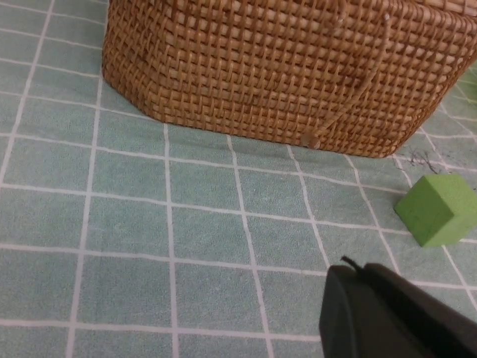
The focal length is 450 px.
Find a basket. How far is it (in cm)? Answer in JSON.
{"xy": [325, 75], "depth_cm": 29.9}
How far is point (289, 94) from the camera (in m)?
0.311
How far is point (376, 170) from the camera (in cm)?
36.5
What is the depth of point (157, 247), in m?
0.256
